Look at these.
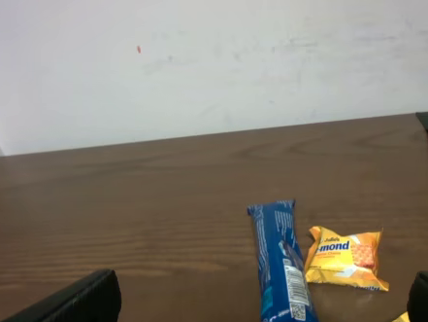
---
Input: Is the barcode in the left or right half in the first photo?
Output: Right.
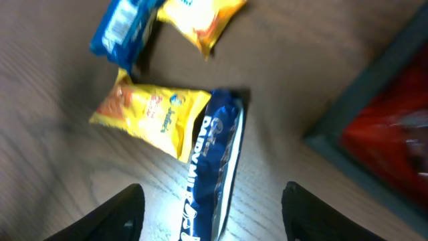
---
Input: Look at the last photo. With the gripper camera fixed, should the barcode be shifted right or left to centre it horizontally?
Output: Right.
